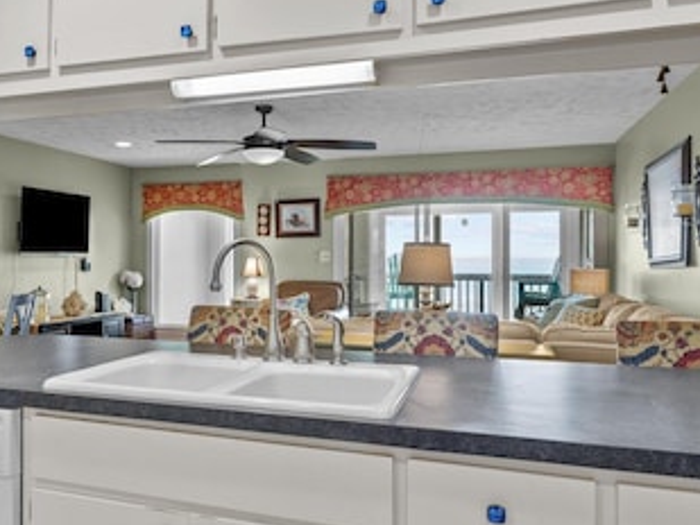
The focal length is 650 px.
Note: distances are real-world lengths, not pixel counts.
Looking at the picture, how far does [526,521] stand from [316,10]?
49.0 inches

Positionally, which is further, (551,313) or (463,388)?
(551,313)

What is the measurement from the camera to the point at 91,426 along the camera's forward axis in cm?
141

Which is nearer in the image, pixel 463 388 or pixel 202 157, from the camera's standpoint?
pixel 463 388

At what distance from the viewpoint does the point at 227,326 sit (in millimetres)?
2632

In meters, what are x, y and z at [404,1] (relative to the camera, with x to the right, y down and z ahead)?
(0.12, -0.64, 1.62)

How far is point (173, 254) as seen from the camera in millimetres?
8944

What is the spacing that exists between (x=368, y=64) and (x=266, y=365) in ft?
2.87

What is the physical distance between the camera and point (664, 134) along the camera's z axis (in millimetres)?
5290

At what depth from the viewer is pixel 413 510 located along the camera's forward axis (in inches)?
49.8

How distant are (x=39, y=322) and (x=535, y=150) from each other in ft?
17.6

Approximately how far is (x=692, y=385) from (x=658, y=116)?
4.29 meters

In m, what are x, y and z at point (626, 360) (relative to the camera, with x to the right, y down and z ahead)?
(0.89, 0.33, 2.37)

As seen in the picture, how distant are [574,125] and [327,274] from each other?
3.09m

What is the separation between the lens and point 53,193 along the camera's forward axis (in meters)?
6.39

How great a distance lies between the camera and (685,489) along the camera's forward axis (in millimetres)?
1185

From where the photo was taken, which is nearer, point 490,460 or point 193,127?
point 490,460

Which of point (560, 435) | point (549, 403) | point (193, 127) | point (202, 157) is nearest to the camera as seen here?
point (560, 435)

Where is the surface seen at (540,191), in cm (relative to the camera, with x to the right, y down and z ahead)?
(194, -76, 734)

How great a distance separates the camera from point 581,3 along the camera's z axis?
5.05 feet

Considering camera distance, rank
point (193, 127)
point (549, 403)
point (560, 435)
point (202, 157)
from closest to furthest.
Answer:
1. point (560, 435)
2. point (549, 403)
3. point (193, 127)
4. point (202, 157)

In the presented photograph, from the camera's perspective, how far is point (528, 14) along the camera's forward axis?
1570 mm

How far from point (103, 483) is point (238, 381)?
0.46 meters
